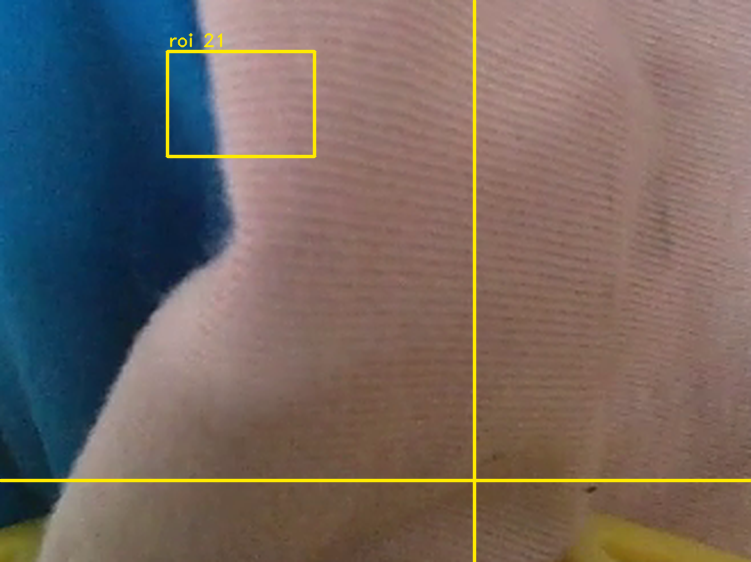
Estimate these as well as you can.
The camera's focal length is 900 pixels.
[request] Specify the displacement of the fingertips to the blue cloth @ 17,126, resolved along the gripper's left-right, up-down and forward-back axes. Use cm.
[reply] left by 2.4cm, up by 4.7cm, forward by 0.1cm
